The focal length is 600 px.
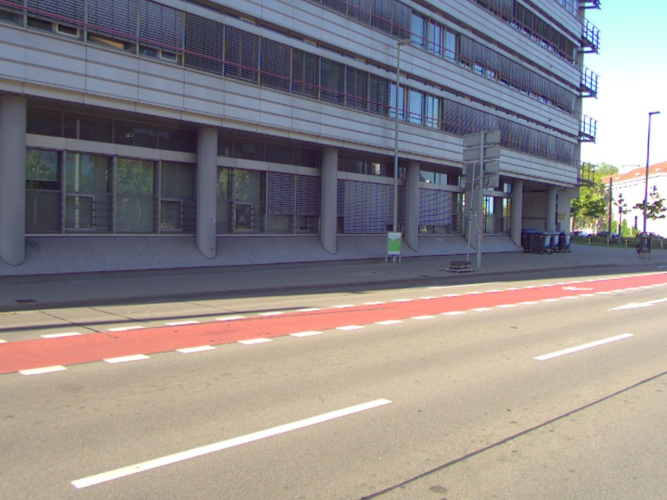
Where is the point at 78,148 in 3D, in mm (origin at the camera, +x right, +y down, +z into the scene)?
(-6785, -2592, 15273)

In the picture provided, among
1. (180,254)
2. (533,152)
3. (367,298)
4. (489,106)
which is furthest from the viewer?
(533,152)

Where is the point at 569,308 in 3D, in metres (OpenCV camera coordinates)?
(4.71, 1.12, 12.63)

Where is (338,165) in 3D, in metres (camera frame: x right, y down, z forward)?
(0.17, -3.12, 22.84)

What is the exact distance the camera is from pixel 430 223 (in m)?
29.9

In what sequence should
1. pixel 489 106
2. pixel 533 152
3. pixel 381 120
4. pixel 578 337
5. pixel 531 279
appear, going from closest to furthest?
pixel 578 337 → pixel 531 279 → pixel 381 120 → pixel 489 106 → pixel 533 152

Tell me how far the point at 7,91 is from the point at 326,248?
1247 cm

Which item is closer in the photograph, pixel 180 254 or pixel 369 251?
pixel 180 254

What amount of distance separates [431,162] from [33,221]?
19171mm

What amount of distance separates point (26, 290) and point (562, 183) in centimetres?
4277

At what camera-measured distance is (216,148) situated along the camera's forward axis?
18.1m

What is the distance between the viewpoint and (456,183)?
31.4m

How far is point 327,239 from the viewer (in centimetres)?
2273

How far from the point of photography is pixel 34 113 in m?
14.5

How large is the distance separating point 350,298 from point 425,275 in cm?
690

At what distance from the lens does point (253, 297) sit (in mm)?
13476

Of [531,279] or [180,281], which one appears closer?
[180,281]

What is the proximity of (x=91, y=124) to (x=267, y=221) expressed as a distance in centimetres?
714

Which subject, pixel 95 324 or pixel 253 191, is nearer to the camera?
pixel 95 324

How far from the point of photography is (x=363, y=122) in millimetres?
23168

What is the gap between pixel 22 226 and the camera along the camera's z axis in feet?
44.8

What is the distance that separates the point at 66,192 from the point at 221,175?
18.5ft

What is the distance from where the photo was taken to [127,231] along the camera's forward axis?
16.8m
